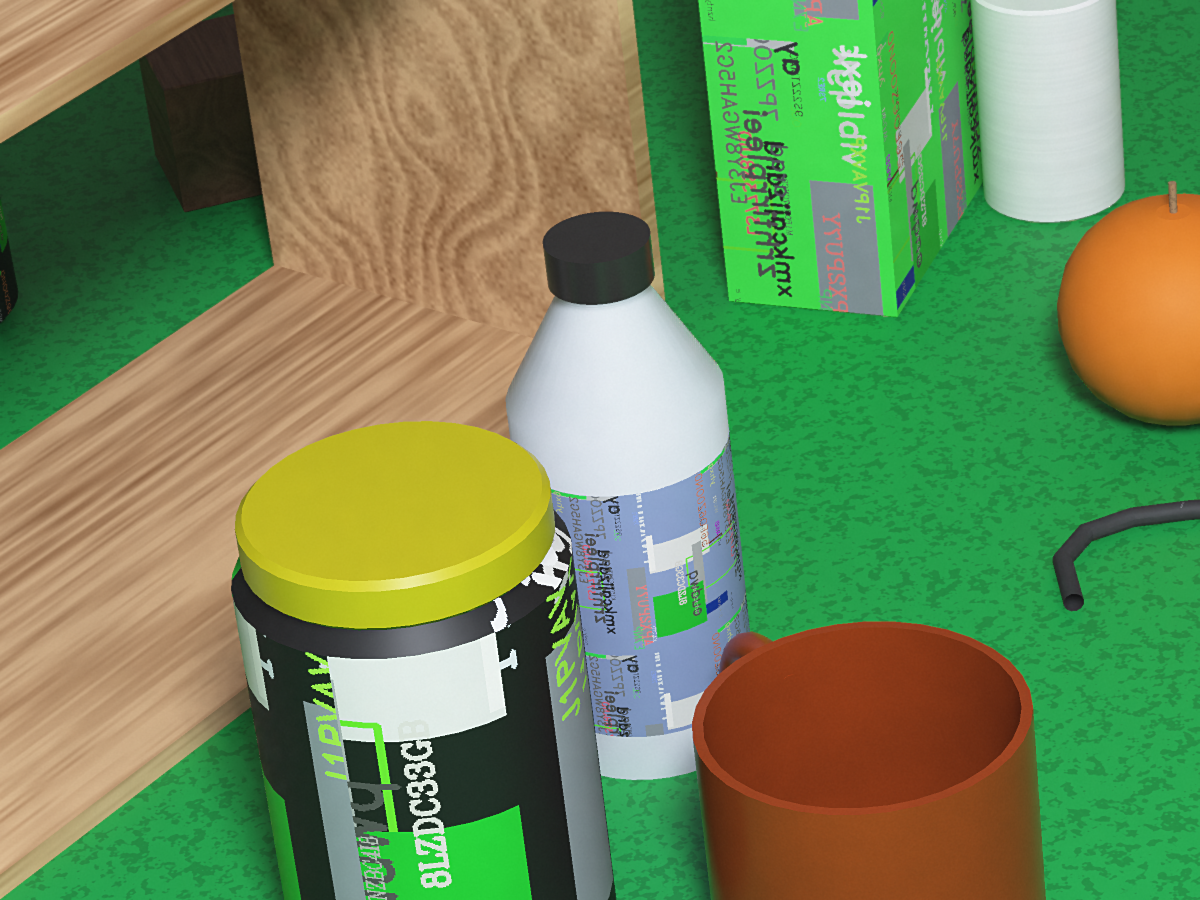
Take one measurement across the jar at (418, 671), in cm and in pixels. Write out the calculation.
Real span ≈ 8.8 cm
Edges: (249, 693), (584, 651)
Span in the image = √((584 - 249)² + (693 - 651)²) = 338 px
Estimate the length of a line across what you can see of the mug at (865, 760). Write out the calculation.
Real span ≈ 8.9 cm
Edges: (695, 760), (1036, 760)
Span in the image = 1036 - 695 = 341 px
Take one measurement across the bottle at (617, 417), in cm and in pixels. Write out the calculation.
Real span ≈ 16.8 cm
Edges: (592, 212), (662, 777)
Span in the image = √((662 - 592)² + (777 - 212)²) = 569 px
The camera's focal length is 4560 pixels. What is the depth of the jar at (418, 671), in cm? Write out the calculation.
Distance = focal length · real span / span in the image = 4560 · 8.8 / 338 = 118.7 cm
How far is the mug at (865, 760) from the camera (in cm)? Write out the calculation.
Distance = focal length · real span / span in the image = 4560 · 8.9 / 341 = 119.0 cm
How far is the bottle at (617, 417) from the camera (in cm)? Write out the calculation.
Distance = focal length · real span / span in the image = 4560 · 16.8 / 569 = 134.6 cm
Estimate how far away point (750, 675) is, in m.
1.227
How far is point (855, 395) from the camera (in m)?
1.490
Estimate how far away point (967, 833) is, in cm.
117.0
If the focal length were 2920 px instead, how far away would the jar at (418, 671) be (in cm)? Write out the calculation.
Distance = focal length · real span / span in the image = 2920 · 8.8 / 338 = 76.0 cm
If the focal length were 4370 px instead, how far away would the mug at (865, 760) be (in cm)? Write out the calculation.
Distance = focal length · real span / span in the image = 4370 · 8.9 / 341 = 114.1 cm
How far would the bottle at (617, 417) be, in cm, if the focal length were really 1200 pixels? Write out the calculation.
Distance = focal length · real span / span in the image = 1200 · 16.8 / 569 = 35.4 cm
